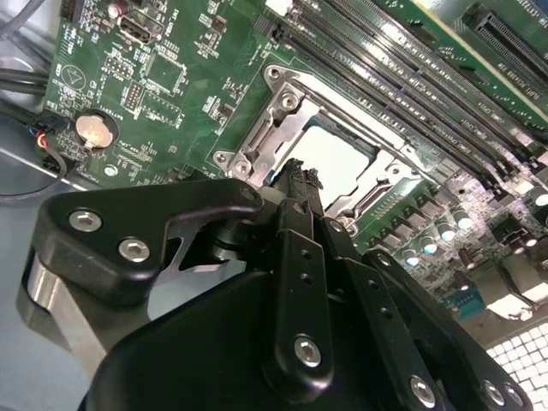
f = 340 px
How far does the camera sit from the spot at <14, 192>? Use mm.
181mm or so.
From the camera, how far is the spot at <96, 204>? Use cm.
Close to 7.5cm.
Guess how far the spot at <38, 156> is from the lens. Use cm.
Approximately 20.1cm.
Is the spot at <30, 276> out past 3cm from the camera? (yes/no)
Yes
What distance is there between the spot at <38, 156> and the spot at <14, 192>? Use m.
roughly 0.030m
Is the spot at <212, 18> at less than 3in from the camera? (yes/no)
No
